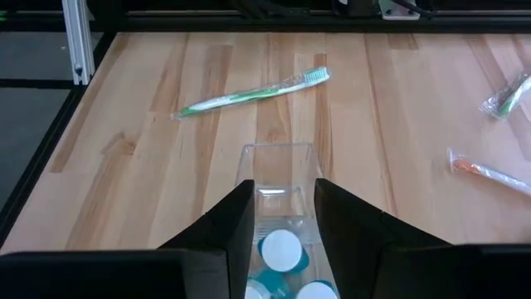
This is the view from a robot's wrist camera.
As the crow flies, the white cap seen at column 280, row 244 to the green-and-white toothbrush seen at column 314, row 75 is 9 in.
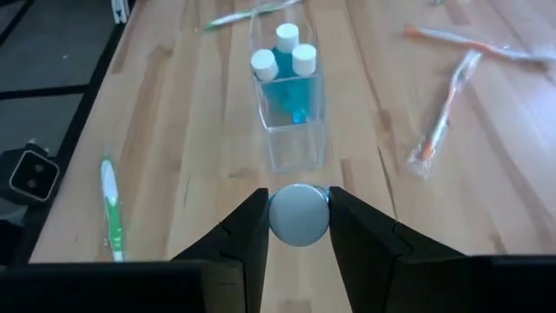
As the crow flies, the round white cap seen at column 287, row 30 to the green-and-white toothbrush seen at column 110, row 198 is 10 in.
